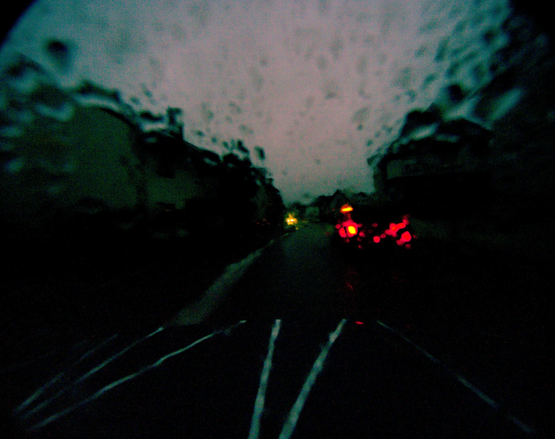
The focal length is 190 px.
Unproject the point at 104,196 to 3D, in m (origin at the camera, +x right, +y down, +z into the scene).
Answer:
(-8.44, -1.23, 9.43)

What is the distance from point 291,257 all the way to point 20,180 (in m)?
14.7

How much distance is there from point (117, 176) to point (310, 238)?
44.1 ft

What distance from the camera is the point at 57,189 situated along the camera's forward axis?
985cm

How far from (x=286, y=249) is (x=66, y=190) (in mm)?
11603

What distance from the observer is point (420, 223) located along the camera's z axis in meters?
11.4

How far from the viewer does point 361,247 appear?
21.6 feet

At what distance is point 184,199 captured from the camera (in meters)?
12.6

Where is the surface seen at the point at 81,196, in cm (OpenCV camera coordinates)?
(-982, -127, 969)

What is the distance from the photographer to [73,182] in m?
9.68

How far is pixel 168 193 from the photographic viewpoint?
11.2m

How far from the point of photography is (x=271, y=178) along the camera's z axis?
48.1 m

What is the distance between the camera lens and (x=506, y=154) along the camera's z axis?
32.9 ft

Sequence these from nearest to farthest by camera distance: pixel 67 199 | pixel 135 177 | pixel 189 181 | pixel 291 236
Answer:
pixel 135 177 → pixel 67 199 → pixel 189 181 → pixel 291 236

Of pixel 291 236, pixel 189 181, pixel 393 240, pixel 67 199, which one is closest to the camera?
pixel 393 240

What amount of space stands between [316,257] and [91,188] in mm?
11330

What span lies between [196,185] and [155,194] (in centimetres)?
389

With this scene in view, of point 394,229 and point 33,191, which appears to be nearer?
point 394,229

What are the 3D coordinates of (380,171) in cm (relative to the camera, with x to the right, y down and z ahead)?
(1304, -644, 2495)

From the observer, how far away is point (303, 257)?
875 cm

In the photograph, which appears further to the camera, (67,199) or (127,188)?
(67,199)

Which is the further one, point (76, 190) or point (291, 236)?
point (291, 236)

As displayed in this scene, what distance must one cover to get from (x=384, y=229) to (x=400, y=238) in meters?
0.58
